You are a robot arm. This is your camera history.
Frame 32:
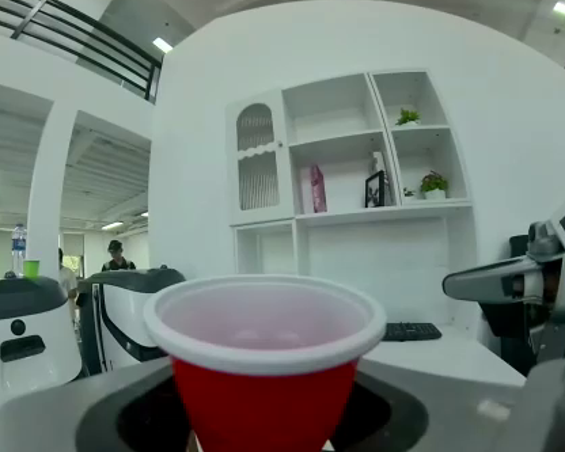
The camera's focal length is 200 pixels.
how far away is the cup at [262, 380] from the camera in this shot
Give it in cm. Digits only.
4.9

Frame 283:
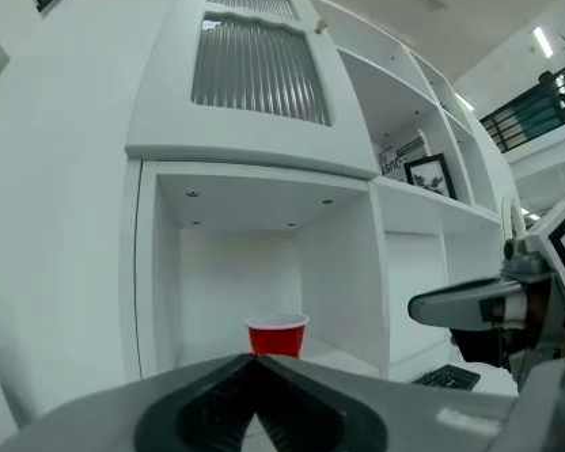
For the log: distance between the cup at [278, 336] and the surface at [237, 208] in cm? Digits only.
18.0

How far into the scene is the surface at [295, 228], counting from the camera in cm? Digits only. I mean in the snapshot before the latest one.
81.0

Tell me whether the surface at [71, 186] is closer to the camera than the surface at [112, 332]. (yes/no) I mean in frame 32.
no

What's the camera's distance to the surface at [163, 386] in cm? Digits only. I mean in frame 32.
5.8

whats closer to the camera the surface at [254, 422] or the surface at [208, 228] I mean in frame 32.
surface at [254, 422]

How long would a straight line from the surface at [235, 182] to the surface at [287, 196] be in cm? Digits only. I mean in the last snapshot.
7.5

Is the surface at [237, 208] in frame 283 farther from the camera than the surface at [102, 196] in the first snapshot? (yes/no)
no

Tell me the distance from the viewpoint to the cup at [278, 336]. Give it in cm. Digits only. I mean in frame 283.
18.2

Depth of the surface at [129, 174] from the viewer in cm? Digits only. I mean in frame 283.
16.0

